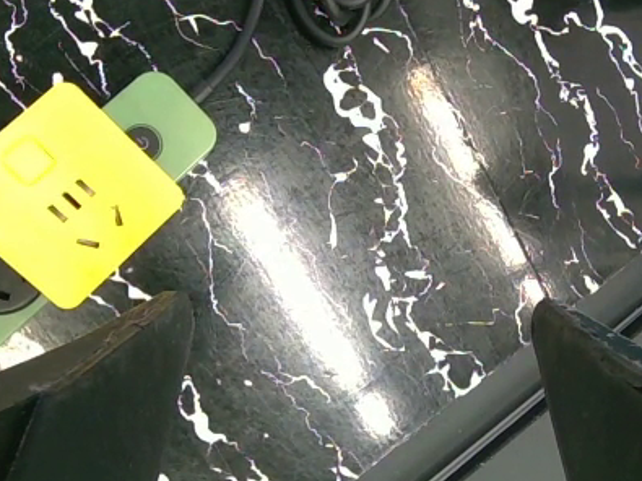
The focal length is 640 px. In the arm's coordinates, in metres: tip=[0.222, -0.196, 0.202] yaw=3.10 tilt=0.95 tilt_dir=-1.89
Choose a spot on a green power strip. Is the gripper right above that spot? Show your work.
Green power strip: pixel (153, 111)
Spot straight below the gripper: (233, 278)
Offset right in the picture ≈ -0.041 m
Offset up in the picture ≈ 0.076 m
Picture right, in the arm's axes = (cos(yaw), sin(yaw)) = (cos(3.10), sin(3.10)) = (-0.999, 0.042)
Picture up, in the arm's axes = (-sin(yaw), cos(yaw)) = (-0.042, -0.999)
Move = offset right × picture right + offset up × picture up = -0.041 × (-0.999, 0.042) + 0.076 × (-0.042, -0.999) = (0.038, -0.078) m
Goal = tip + move = (0.222, -0.196) + (0.038, -0.078) = (0.260, -0.274) m
Distance to move = √(0.038² + (-0.078)²) = 0.087 m
Lined up (within 0.02 m)? 0.087 ≥ 0.02, so no
